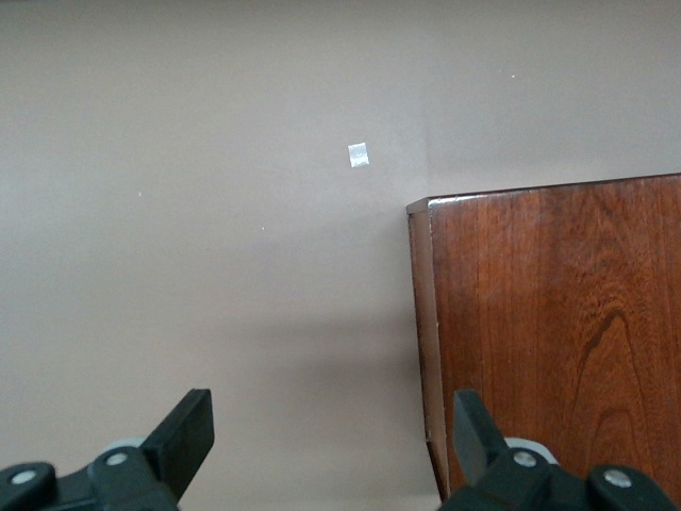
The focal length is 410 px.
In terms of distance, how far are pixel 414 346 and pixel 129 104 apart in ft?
1.722

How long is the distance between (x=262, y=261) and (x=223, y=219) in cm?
7.9

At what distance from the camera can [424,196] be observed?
56.4cm

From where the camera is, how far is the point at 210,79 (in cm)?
56.4

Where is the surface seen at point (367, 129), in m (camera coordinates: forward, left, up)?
(0.560, -0.032, 0.177)

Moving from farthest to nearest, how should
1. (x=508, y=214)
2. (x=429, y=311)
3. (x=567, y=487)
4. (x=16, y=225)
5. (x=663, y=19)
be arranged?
1. (x=16, y=225)
2. (x=663, y=19)
3. (x=429, y=311)
4. (x=508, y=214)
5. (x=567, y=487)

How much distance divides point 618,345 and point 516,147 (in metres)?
0.297

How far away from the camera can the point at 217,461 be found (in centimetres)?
61.4

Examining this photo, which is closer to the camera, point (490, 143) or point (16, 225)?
point (490, 143)

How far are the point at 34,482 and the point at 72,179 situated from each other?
0.608 m

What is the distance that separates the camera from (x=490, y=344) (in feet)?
1.196

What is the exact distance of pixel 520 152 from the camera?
0.552 metres

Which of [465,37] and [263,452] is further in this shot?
[263,452]

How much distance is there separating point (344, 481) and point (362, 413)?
0.109 meters

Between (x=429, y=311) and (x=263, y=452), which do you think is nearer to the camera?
(x=429, y=311)

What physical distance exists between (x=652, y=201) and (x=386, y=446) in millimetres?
454

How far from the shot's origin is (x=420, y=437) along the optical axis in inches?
23.35

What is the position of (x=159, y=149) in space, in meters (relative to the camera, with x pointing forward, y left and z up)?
(0.577, 0.260, 0.155)

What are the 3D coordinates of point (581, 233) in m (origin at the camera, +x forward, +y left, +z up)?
(0.353, -0.205, 0.023)

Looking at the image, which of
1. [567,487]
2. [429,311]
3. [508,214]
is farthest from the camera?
[429,311]

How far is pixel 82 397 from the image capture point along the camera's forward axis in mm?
617

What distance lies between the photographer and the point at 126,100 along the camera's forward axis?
0.573 meters

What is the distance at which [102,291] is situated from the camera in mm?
600
